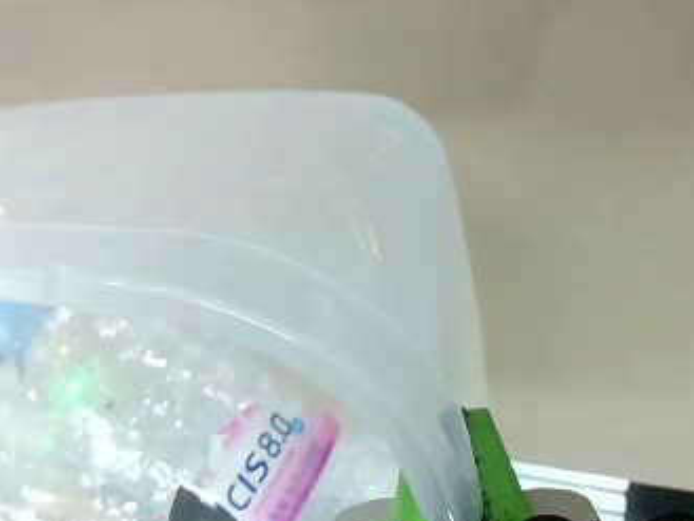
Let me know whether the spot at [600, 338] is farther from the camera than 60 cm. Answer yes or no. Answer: No.
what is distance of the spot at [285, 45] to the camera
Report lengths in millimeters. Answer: Approximately 342 mm.
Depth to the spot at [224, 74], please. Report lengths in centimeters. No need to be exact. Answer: About 36 cm.
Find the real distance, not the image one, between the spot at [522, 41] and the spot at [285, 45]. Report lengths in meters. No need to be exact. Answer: I'd say 0.11 m.
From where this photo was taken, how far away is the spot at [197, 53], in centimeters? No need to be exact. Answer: Its depth is about 36 cm.
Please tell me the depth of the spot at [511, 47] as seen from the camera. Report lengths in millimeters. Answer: The depth is 305 mm.
